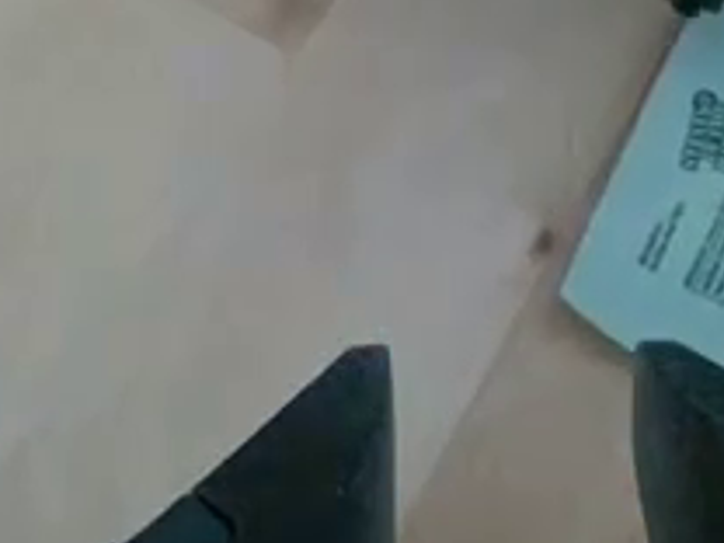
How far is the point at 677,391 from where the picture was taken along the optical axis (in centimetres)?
9.4

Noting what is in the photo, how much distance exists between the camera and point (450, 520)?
149 mm

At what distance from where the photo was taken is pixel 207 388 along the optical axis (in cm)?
15.1

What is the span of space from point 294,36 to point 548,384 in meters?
0.062

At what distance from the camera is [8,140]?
0.518ft

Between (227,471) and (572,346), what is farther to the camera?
(572,346)

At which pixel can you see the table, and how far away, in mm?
(151, 207), 157 mm

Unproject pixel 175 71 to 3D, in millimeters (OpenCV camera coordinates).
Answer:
(-27, -29, 163)

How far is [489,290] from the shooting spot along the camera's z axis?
0.158 metres

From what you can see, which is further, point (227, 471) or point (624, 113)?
point (624, 113)

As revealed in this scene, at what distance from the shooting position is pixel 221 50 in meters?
0.164

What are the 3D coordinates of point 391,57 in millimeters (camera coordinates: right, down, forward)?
(4, -32, 166)

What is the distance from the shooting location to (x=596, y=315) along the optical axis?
6.21 inches

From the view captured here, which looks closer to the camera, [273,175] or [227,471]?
[227,471]

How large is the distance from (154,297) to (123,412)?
1.6 cm

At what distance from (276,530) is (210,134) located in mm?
98

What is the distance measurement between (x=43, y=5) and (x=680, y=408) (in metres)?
0.114

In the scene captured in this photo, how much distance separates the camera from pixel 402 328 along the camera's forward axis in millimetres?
155
